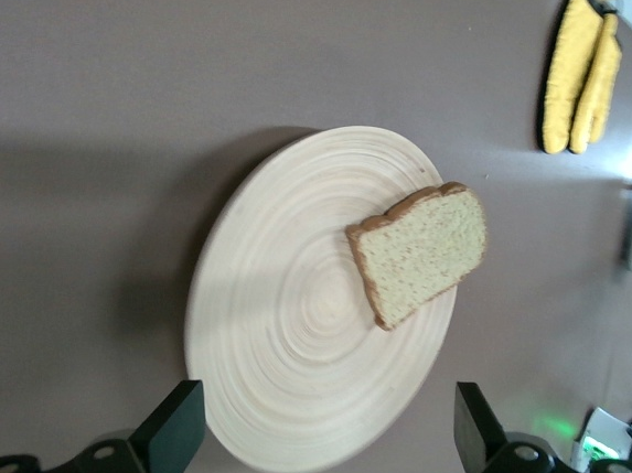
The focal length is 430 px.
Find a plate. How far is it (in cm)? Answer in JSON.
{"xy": [307, 382], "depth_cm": 38.8}
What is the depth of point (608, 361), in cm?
122.4
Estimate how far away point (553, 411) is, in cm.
94.8
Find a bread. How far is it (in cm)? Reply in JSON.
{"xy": [415, 251], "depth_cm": 41.8}
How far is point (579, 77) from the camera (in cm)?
67.5
